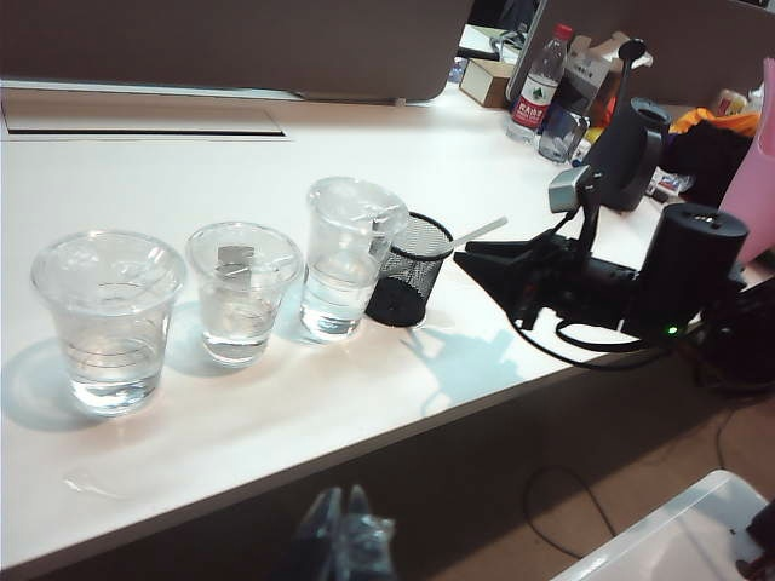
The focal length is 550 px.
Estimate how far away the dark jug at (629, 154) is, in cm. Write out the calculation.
Real size ≈ 12.4 cm
Edge pixels: (598, 138), (655, 167)
Apparent size = √((655 - 598)² + (167 - 138)²) = 64 px
Depth = focal length × real size / apparent size = 550 × 12.4 / 64 = 106.6 cm
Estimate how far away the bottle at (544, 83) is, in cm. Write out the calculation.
Real size ≈ 6.4 cm
Edge pixels: (527, 76), (555, 88)
Apparent size = √((555 - 527)² + (88 - 76)²) = 30 px
Depth = focal length × real size / apparent size = 550 × 6.4 / 30 = 117.3 cm
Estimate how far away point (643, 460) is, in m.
1.637
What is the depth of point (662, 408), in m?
1.847
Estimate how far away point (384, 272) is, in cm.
58.2
